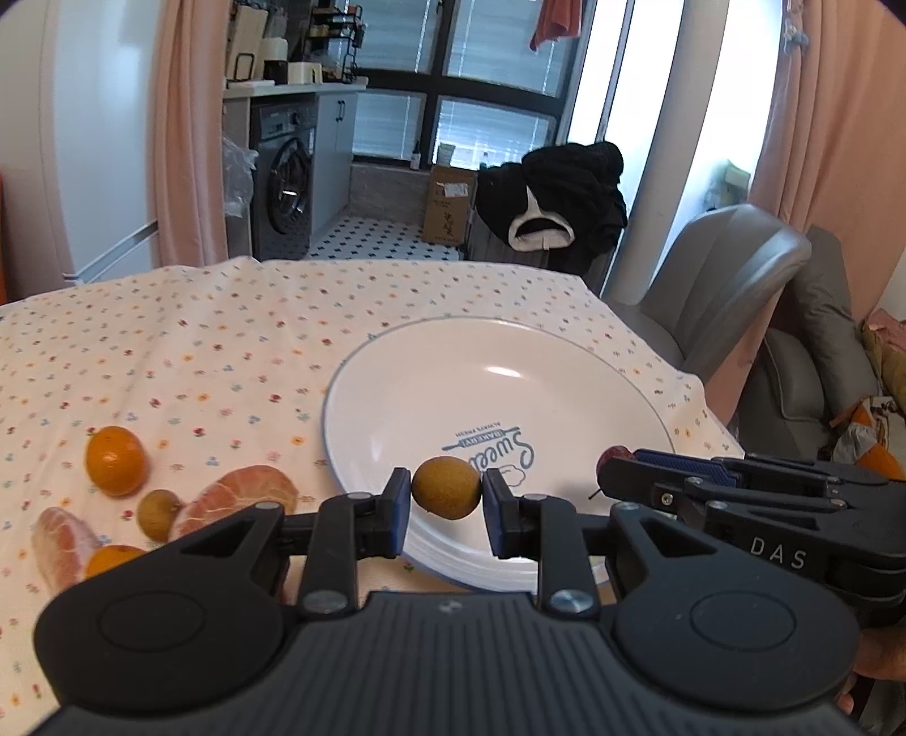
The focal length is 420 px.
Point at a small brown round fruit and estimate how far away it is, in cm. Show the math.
Location: (446, 488)
Endpoints: (435, 515), (460, 458)
Apparent size = √((460 - 435)² + (515 - 458)²) = 62 px
Real size ≈ 2.2 cm
Depth = focal length × real size / apparent size = 420 × 2.2 / 62 = 14.9 cm
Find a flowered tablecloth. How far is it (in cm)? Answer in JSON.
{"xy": [199, 351], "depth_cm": 28.2}
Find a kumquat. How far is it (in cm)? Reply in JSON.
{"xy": [115, 462], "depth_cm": 16.7}
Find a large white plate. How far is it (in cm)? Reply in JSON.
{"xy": [453, 385], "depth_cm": 28.1}
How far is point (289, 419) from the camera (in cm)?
25.0
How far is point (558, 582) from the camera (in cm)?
6.5
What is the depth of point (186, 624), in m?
0.047
